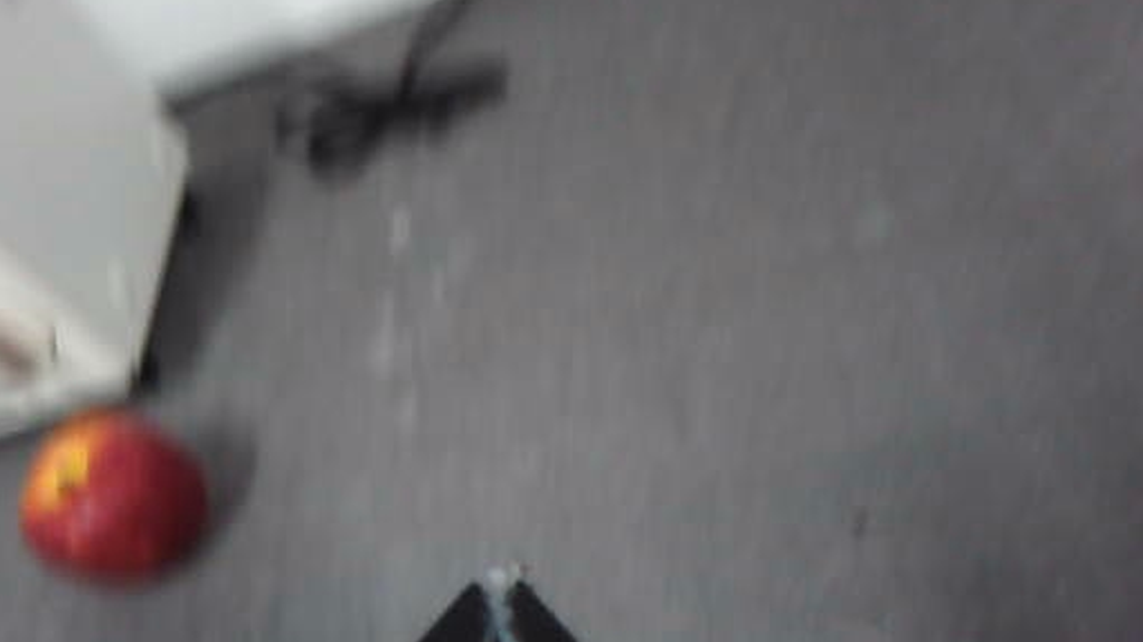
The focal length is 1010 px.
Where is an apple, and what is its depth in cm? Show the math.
Pixel: (112, 493)
Edges: (37, 452), (190, 554)
Size in the image = sqrt((190 - 37)^2 + (554 - 452)^2) = 184 px
Actual size ≈ 8.0 cm
Distance from the camera = focal length * actual size / size in the image = 1010 * 8.0 / 184 = 43.9 cm
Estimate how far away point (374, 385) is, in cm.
48.9
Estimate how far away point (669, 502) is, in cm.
39.2
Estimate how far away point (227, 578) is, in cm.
44.9
